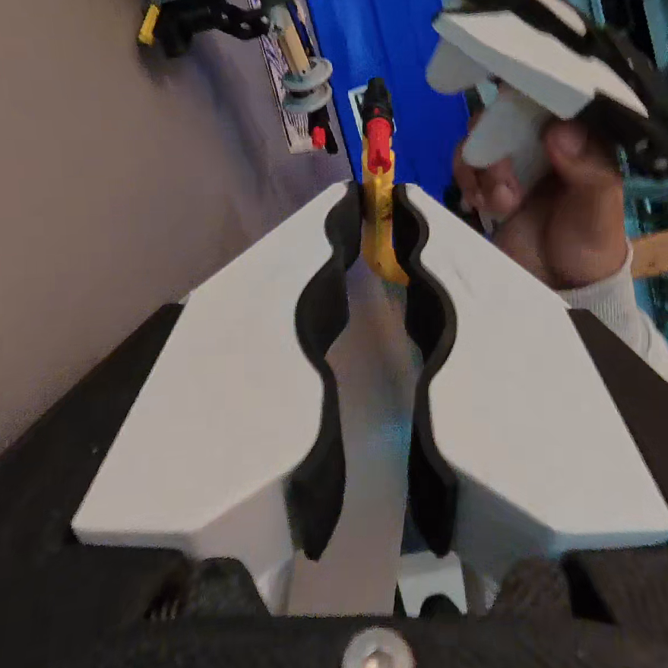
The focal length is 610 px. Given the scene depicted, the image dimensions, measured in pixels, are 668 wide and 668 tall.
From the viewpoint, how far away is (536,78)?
19.7 cm

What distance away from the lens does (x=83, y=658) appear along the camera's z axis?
57mm

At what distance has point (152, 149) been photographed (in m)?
0.169

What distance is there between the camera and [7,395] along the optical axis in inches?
4.23

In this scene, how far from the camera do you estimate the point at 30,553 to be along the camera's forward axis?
2.72 inches

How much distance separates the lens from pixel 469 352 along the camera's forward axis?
87 millimetres

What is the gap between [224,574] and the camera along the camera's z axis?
0.212 ft

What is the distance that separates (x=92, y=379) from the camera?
8.7 cm

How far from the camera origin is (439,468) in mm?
74
